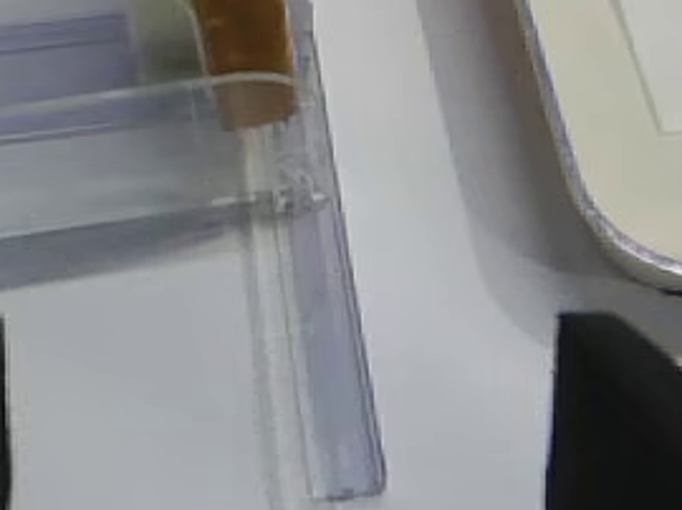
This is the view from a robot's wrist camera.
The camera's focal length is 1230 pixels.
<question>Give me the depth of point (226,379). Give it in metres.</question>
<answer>0.292 m</answer>
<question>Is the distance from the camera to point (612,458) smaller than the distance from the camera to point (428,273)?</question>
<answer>yes</answer>
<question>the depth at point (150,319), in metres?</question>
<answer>0.300 m</answer>
